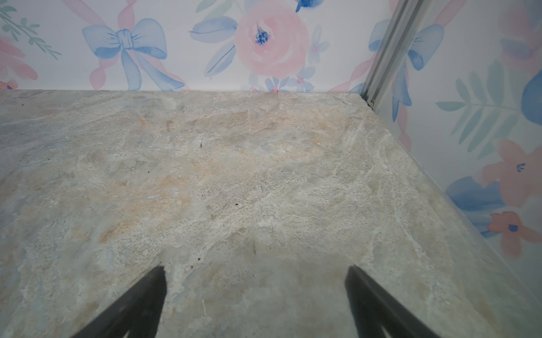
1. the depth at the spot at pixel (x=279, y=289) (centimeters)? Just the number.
16.2
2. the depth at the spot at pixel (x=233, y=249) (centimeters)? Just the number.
18.2
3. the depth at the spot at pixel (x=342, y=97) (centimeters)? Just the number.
39.2
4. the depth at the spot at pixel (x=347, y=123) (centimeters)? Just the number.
32.8
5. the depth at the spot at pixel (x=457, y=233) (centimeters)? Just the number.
19.9
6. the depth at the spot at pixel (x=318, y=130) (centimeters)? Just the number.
31.3
